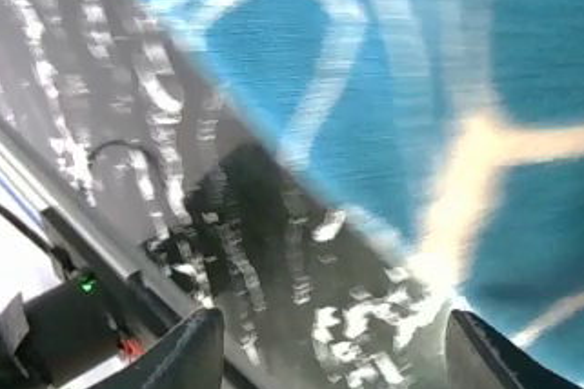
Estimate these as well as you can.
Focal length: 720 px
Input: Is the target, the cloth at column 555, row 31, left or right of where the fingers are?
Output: The answer is right.
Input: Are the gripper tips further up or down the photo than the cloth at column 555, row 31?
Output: The gripper tips are further down in the photo.
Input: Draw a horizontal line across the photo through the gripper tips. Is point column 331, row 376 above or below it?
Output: In the photo, point column 331, row 376 is below the gripper tips.
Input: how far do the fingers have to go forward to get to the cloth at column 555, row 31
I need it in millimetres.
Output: Roughly 15 millimetres.
